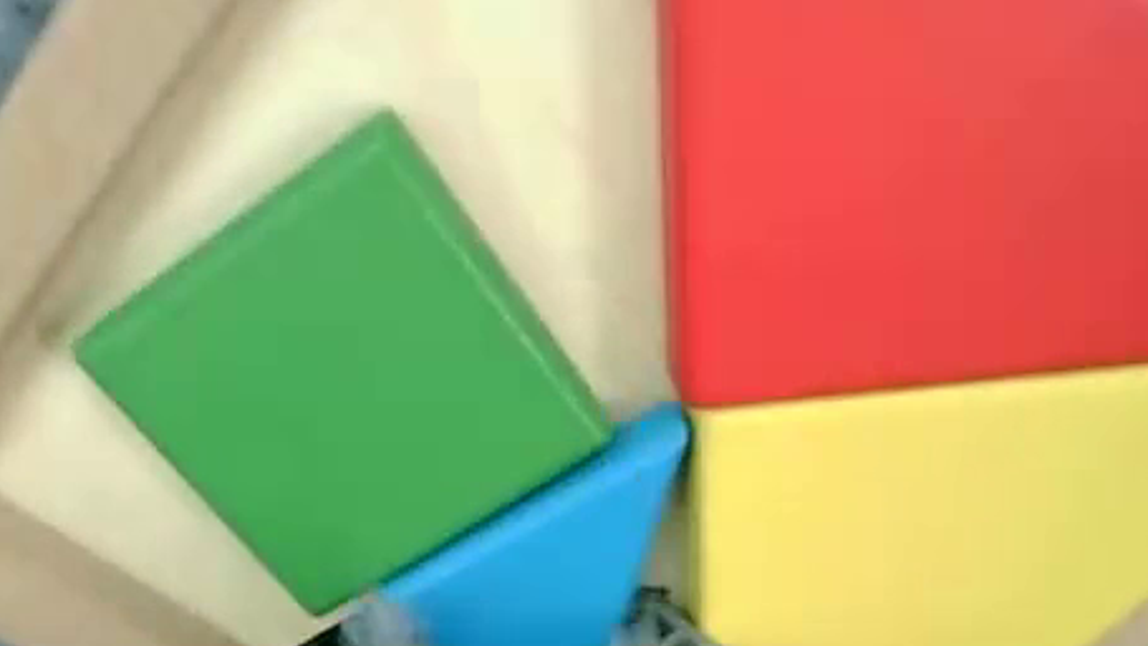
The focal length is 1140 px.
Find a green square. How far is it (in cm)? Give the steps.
Position in the image: (346, 374)
Endpoints: (227, 225), (453, 535)
Size in pixels = sqrt((453 - 227)^2 + (535 - 225)^2) = 384 px
Actual size ≈ 3.6 cm
Depth = focal length * actual size / size in pixels = 1140 * 3.6 / 384 = 10.7 cm
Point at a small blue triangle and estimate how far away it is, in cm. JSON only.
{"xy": [521, 601], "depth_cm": 11.3}
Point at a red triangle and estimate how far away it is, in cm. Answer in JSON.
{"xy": [957, 127], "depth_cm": 9.2}
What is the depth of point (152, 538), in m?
0.118
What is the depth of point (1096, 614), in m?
0.113
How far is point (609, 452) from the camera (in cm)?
10.8
